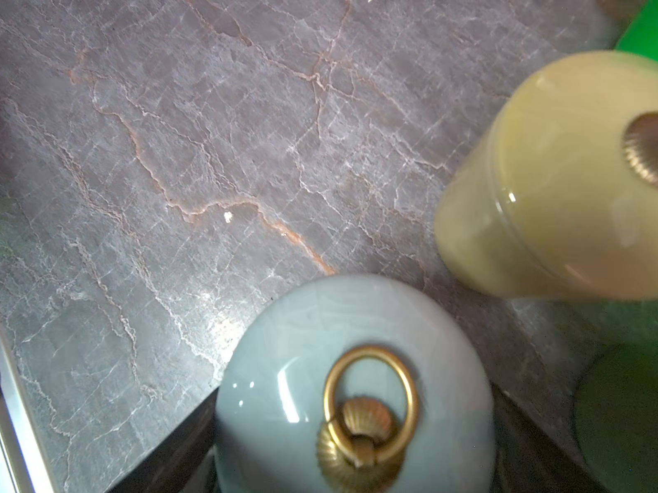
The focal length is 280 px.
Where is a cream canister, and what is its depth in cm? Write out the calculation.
Pixel: (582, 193)
Opposite edges: (590, 51), (590, 299)
Size in pixels = 299 - 51 = 248 px
Physical size ~ 7.7 cm
Distance = focal length * physical size / size in pixels = 280 * 7.7 / 248 = 8.7 cm
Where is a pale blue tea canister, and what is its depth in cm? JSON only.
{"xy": [345, 385], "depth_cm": 6.5}
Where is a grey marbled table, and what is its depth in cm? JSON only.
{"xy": [173, 150], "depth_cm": 19.1}
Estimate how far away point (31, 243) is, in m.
0.183
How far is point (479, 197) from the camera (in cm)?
10.2
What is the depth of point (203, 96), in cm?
19.8
